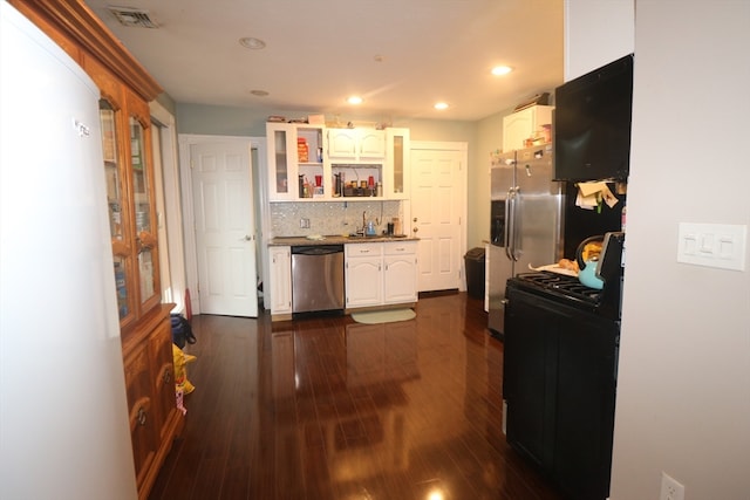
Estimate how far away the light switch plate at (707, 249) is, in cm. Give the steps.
Opposite edges: (677, 244), (746, 248)
True size ≈ 19.7 cm
Apparent size = √((746 - 677)² + (248 - 244)²) = 69 px
Focal length ≈ 370 px
Depth = focal length · true size / apparent size = 370 · 19.7 / 69 = 105.6 cm
